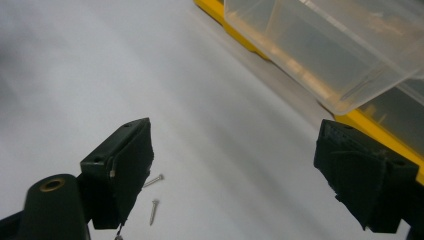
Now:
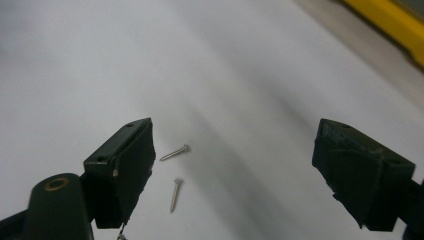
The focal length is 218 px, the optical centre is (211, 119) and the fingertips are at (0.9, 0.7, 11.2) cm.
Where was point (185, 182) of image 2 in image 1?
[161, 202]
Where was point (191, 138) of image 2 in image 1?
[165, 169]
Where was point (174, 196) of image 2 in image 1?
[152, 213]
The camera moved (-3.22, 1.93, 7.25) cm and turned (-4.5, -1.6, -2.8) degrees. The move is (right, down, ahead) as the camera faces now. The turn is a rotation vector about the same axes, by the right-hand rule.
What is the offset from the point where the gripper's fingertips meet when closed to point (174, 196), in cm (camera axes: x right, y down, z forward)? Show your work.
Same point in image 1: (152, 213)
Lens distortion: small
With the camera's turn undone = (152, 213) rotated by (4.5, 1.6, 2.8) degrees = (156, 190)
Disparity in x = 156 - 174 = -18 px
Pixels from centre = 156 - 211 = -55 px
Depth = (focal length * move right - pixels from centre * move ahead) / disparity = (218 * (-3.22) - (-55) * 7.25) / (-18) = (-701.96 - (-398.75)) / (-18) = -303.21 / (-18) = 16.8 cm
Right of the camera = (x - centre x) * depth / focal length = (174 - 211) * 16.8 / 218 = -2.9 cm
Down from the camera = (y - centre y) * depth / focal length = (196 - 119) * 16.8 / 218 = 5.9 cm
Offset = (right, down, depth) - fingertips = (-2.9, 5.9, 16.8) - (0.9, 0.7, 11.2) = (-3.8, 5.2, 5.6) cm
Between the fingers? no
